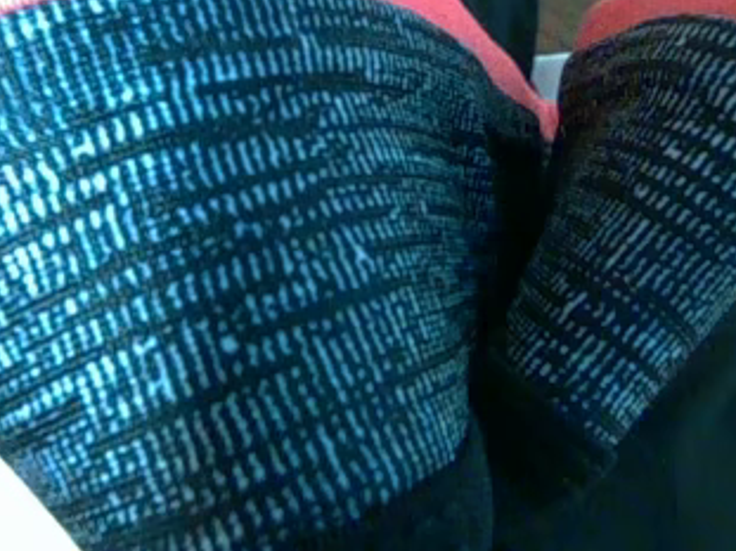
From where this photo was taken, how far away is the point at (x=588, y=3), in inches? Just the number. 10.4
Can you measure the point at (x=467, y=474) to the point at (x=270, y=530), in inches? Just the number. 0.8
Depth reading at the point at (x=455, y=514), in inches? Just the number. 2.8
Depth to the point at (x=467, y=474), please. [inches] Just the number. 2.9
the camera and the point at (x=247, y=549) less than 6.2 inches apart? Yes.
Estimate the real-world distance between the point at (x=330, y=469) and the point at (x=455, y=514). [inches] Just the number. 0.5
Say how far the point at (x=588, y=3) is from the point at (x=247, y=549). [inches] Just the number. 9.8
